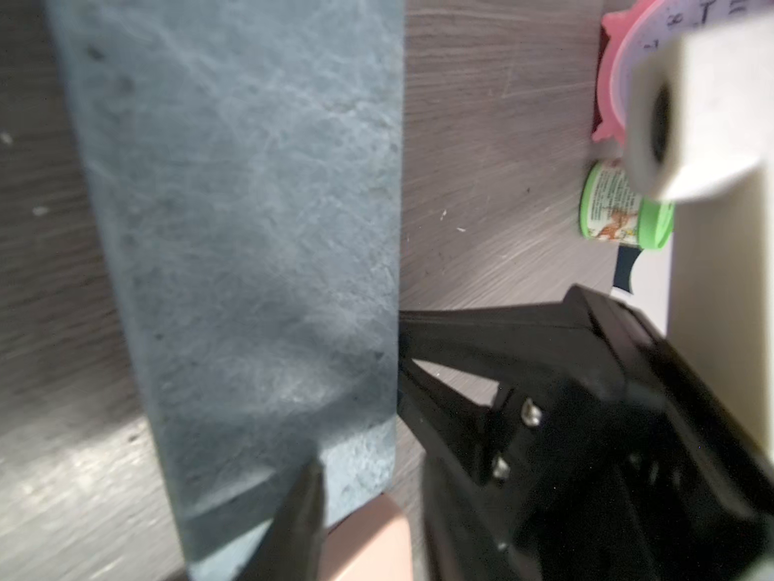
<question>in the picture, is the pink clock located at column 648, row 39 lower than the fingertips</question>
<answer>no</answer>
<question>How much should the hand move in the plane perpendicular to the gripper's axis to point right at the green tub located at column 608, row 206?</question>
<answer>18.9 cm to the right / 2.6 cm up</answer>
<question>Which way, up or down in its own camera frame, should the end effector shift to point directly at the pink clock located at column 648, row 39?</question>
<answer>up</answer>
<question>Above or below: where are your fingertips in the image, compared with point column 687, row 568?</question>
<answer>above</answer>
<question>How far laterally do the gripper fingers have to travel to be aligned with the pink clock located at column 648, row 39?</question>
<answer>18.4 cm to the right</answer>
